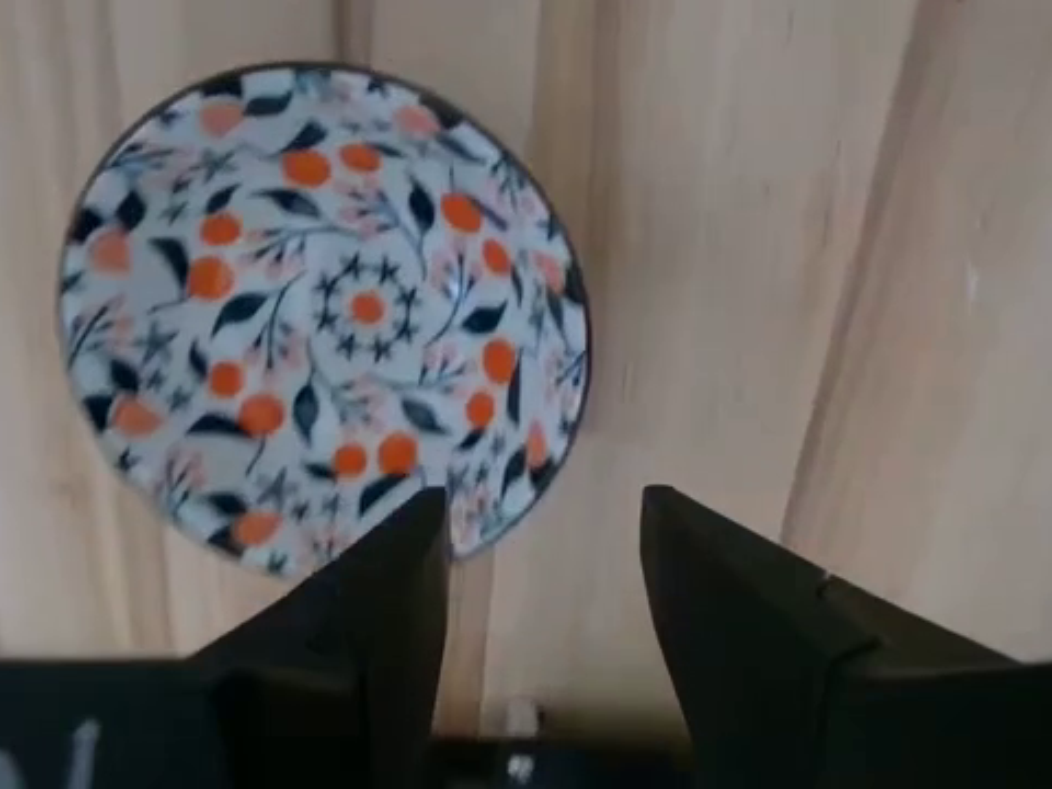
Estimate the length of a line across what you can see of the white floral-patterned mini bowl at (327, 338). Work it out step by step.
True span ≈ 11.8 cm
Opposite edges: (61, 342), (582, 287)
Span in the image = √((582 − 61)² + (342 − 287)²) = 524 px
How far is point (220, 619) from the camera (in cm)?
25.7
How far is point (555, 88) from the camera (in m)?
0.187
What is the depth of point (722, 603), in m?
0.078
